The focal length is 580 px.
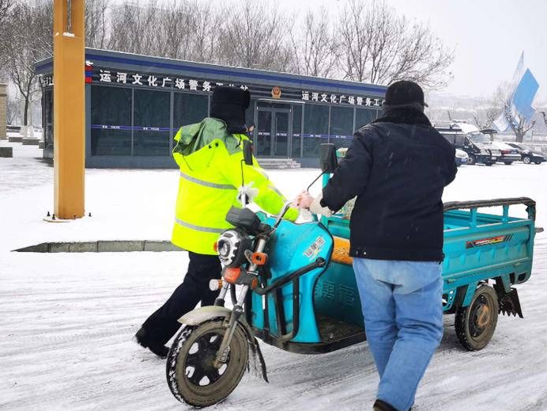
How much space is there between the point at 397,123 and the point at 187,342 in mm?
1670

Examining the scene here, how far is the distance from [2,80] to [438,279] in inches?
2020

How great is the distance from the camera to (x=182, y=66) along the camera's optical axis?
851 inches

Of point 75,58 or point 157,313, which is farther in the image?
point 75,58

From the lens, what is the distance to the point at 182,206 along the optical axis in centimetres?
385

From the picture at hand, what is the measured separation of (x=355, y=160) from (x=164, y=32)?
41.4m

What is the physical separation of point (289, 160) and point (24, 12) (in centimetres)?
2170

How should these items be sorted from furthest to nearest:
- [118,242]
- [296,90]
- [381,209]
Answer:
1. [296,90]
2. [118,242]
3. [381,209]

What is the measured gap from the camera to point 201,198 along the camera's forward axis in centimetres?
376

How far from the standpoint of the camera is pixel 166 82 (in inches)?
849

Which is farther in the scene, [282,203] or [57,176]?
[57,176]

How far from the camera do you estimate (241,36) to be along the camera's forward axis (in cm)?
4107

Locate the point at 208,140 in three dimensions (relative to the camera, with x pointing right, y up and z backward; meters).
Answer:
(-0.41, 0.41, -3.67)

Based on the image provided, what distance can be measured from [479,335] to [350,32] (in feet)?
117

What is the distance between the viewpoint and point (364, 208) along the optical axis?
10.3 feet

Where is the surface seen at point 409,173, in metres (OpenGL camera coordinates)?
(0.73, 0.17, -3.05)

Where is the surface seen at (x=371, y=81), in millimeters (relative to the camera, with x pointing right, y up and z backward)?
(6495, 8139, -37611)

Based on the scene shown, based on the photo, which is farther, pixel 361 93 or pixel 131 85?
pixel 361 93

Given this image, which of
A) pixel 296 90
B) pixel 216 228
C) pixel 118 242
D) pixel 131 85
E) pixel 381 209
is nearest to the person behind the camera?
pixel 381 209

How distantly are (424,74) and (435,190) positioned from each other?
35861mm

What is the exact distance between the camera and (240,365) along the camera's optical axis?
11.3 ft

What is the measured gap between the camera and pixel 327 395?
365 cm

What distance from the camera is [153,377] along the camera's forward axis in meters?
3.85
